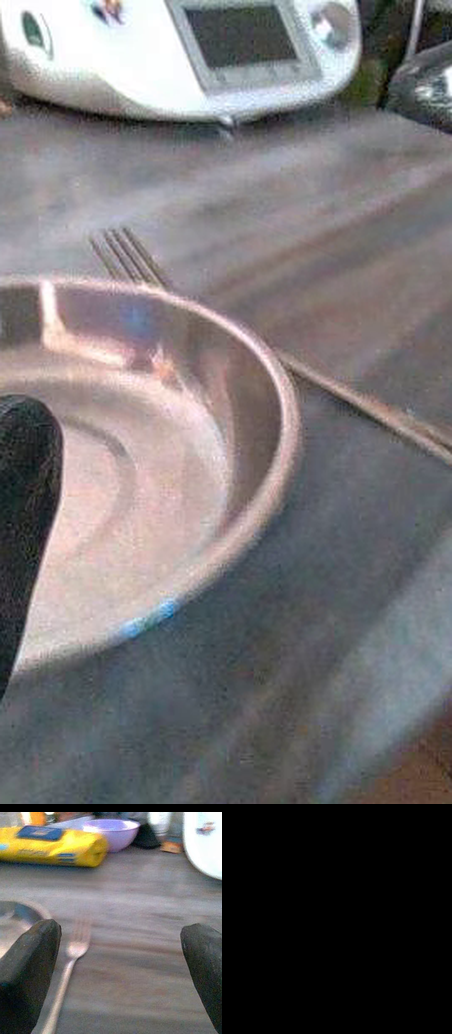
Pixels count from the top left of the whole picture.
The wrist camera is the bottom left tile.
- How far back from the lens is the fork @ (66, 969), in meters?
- about 0.19 m
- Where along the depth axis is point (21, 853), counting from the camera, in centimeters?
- about 35 cm
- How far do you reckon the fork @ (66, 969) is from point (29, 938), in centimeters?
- about 13 cm
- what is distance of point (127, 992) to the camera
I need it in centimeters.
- about 18 cm
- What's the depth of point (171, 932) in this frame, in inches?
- about 10 in
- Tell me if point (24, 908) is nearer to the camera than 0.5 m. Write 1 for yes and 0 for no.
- 1
